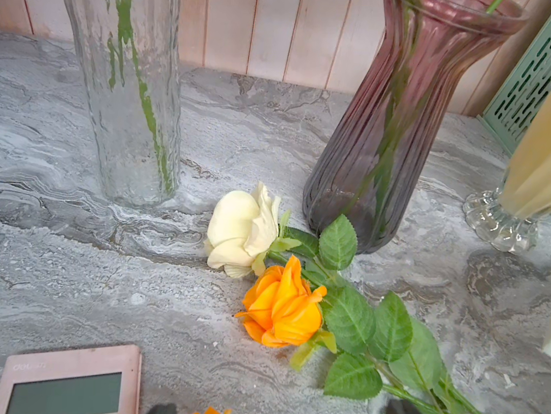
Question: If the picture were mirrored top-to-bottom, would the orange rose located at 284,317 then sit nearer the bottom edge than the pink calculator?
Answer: yes

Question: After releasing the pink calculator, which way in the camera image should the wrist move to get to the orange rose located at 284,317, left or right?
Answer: right

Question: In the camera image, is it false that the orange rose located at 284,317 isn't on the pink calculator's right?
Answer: yes

